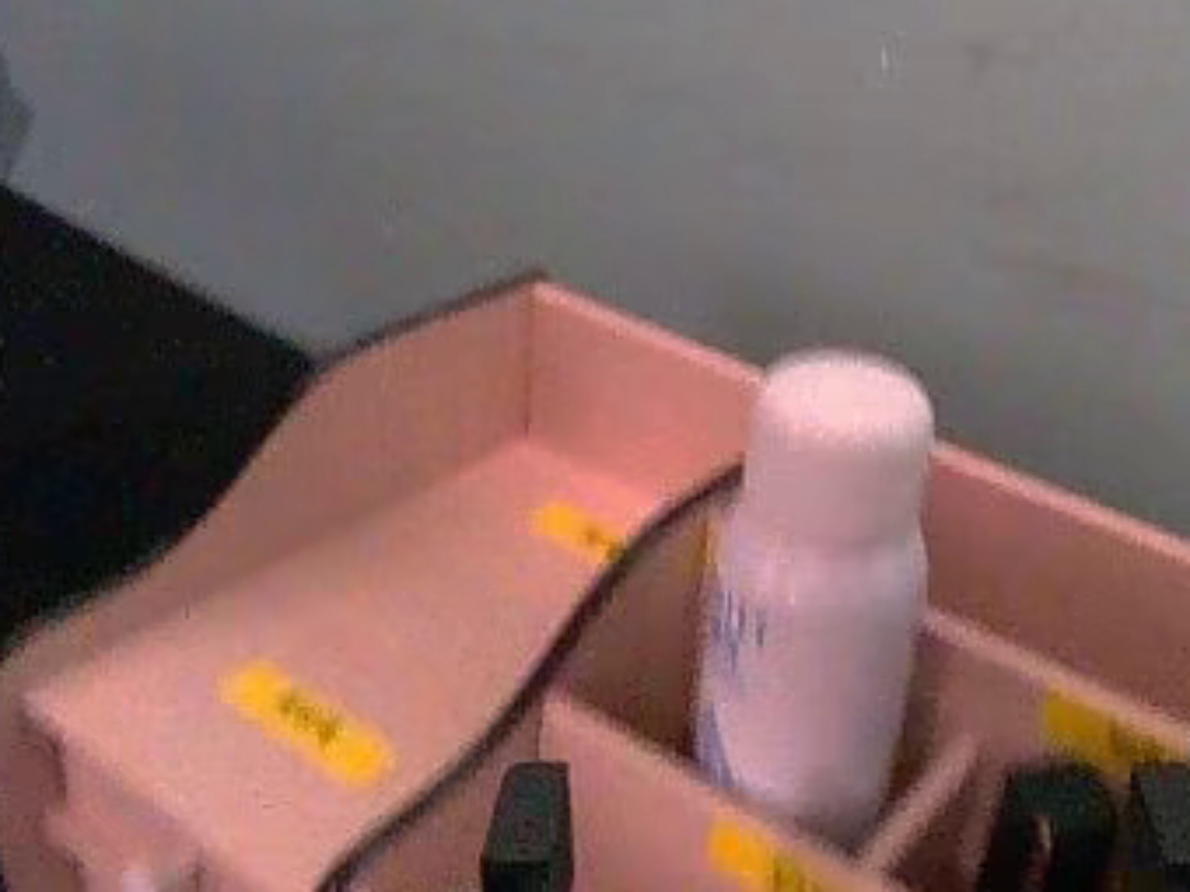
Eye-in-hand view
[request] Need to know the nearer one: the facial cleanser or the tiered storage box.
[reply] The facial cleanser.
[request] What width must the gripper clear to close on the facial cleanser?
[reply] Around 1.7 inches.
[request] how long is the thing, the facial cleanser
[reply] Around 3.8 inches.
